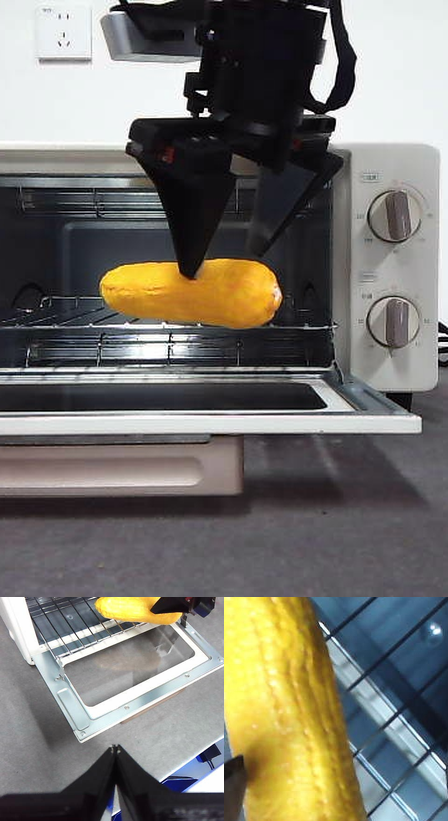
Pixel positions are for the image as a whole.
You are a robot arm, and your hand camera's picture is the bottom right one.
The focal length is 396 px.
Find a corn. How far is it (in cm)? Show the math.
Position in the image: (285, 746)
Edges: (225, 724), (337, 698)
Apparent size = √((337 − 225)² + (724 − 698)²) = 115 px
Real size ≈ 3.6 cm
Distance = focal length × real size ÷ apparent size = 396 × 3.6 ÷ 115 = 12.4 cm
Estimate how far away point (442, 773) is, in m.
0.265
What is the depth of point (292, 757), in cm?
11.6
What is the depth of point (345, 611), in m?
0.260
